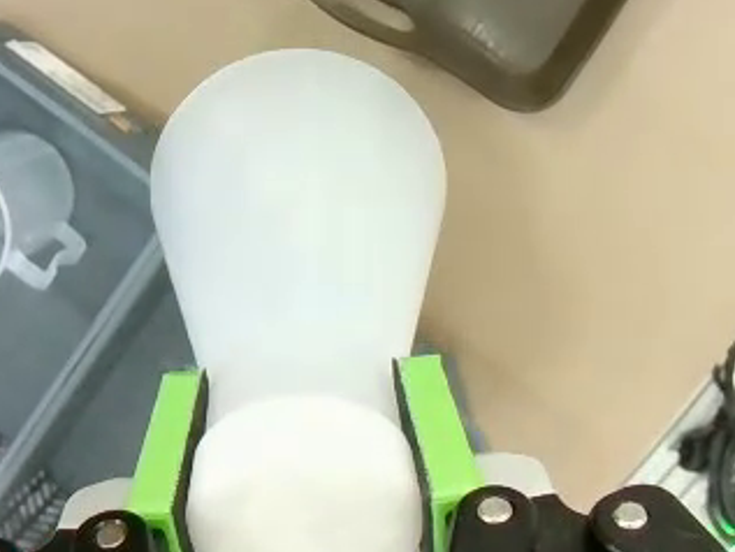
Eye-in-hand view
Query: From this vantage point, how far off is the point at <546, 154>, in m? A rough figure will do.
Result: Roughly 0.55 meters
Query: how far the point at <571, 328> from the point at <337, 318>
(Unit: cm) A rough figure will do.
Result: Roughly 46 centimeters
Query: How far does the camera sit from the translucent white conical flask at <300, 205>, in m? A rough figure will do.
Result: Roughly 0.18 meters
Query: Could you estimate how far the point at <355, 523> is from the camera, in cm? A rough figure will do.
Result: Roughly 13 centimeters
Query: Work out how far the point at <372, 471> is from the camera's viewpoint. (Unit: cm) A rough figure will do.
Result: Roughly 12 centimeters
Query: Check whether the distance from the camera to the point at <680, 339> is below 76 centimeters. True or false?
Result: True
